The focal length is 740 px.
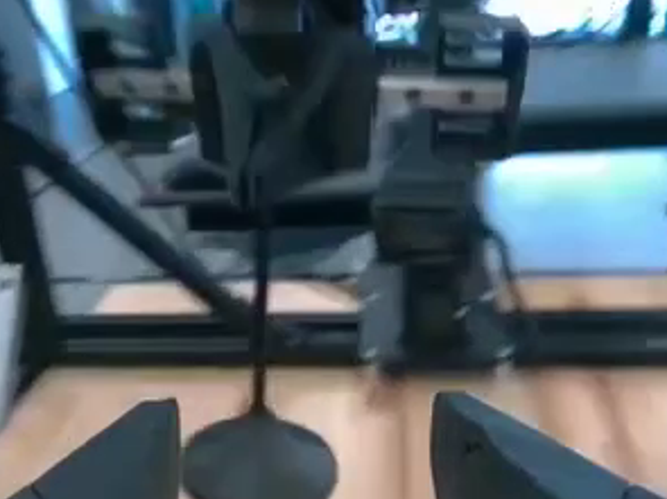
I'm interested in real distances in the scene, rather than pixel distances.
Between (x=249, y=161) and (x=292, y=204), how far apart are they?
67.0 centimetres

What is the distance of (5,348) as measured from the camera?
1.999 feet

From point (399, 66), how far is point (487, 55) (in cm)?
3.4

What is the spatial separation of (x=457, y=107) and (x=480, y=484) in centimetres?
23.5

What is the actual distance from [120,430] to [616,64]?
44.43 inches

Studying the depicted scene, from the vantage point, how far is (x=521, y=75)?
0.303 m

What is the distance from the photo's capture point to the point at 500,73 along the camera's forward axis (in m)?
0.301

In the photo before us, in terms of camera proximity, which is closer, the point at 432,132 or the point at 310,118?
the point at 310,118

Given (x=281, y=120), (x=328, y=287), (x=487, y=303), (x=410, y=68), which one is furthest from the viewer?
(x=328, y=287)

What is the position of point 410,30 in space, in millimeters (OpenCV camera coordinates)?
(29, -87, 304)

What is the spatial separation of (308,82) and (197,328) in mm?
459

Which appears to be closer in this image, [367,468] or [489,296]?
[367,468]

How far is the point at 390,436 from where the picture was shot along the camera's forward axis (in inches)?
21.90

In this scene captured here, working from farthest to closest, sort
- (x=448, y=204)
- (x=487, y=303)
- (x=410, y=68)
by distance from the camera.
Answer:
(x=487, y=303)
(x=448, y=204)
(x=410, y=68)

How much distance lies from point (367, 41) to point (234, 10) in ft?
0.177

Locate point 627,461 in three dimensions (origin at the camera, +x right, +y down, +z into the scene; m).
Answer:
(0.199, 0.146, 0.521)

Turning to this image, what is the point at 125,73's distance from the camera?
1.035 feet

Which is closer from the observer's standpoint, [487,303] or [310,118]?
[310,118]

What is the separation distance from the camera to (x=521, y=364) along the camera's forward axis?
63.9 centimetres

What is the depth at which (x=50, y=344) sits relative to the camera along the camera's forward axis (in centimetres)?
66.4

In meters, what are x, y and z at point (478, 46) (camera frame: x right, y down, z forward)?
(0.055, -0.079, 0.301)

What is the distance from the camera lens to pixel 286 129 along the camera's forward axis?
26.2cm

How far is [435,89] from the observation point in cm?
30.0
